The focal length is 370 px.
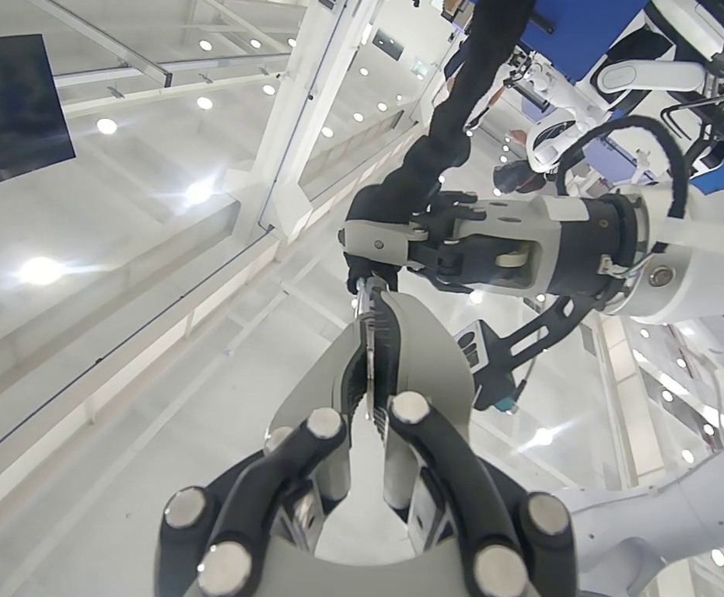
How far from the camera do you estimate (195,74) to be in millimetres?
5246

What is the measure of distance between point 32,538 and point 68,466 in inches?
21.74

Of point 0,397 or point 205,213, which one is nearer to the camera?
point 0,397

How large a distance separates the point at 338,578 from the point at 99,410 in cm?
391.4

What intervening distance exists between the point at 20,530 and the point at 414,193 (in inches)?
145.87

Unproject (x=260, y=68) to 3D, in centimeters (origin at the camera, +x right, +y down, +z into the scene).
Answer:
(-159.0, -359.0, 587.7)

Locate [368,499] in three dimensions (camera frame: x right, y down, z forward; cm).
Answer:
(6.2, 172.1, 309.9)

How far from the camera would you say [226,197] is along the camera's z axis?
4.84 metres

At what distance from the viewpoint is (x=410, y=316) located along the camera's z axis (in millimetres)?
116

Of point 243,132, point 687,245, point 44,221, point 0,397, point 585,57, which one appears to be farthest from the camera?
point 243,132

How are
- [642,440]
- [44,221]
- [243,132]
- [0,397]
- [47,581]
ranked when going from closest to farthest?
[47,581], [0,397], [44,221], [642,440], [243,132]

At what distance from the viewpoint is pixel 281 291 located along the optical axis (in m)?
4.57

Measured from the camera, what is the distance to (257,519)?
0.07 meters

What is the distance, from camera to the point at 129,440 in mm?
3025

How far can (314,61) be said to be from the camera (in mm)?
4390

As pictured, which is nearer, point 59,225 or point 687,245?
point 687,245

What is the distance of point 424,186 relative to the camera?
0.689 feet

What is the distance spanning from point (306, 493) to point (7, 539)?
3.71 m

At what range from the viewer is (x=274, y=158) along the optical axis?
186.14 inches

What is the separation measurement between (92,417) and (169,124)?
12.362 feet

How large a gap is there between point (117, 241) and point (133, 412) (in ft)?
5.63

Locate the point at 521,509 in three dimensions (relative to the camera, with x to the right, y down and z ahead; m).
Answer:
(0.030, 0.040, 0.069)

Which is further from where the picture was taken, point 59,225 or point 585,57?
point 59,225
